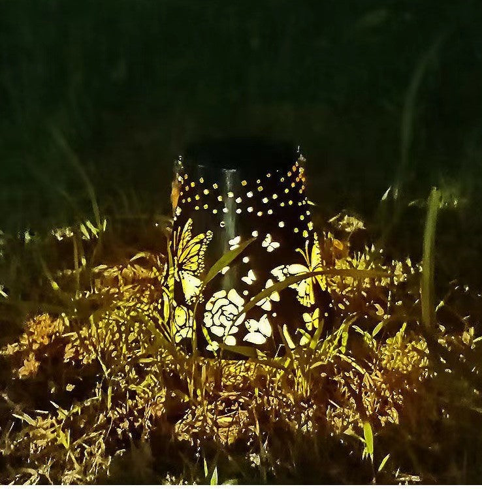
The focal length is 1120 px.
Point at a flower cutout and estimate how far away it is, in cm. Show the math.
Position in the image: (224, 315)
Edge pixels: (224, 342), (225, 290)
Apparent size = sqrt((225 - 224)**2 + (342 - 290)**2) = 52 px
Physical size ~ 4.3 cm
Depth = focal length * physical size / apparent size = 1120 * 4.3 / 52 = 92.6 cm
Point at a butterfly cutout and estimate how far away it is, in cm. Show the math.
Position in the image: (189, 259)
Edge pixels: (188, 303), (191, 219)
Apparent size = sqrt((191 - 188)**2 + (303 - 219)**2) = 84 px
Physical size ~ 7.0 cm
Depth = focal length * physical size / apparent size = 1120 * 7.0 / 84 = 93.3 cm
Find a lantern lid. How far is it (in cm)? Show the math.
Position in the image: (240, 155)
Edge pixels: (182, 158), (298, 154)
Apparent size = sqrt((298 - 182)**2 + (158 - 154)**2) = 116 px
Physical size ~ 9.5 cm
Depth = focal length * physical size / apparent size = 1120 * 9.5 / 116 = 91.7 cm
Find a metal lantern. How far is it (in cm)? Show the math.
Position in the image: (225, 226)
Edge pixels: (237, 138), (249, 346)
Apparent size = sqrt((249 - 237)**2 + (346 - 138)**2) = 208 px
Physical size ~ 17.2 cm
Depth = focal length * physical size / apparent size = 1120 * 17.2 / 208 = 92.6 cm
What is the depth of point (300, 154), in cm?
95.2
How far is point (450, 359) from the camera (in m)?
0.96
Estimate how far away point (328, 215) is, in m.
0.97
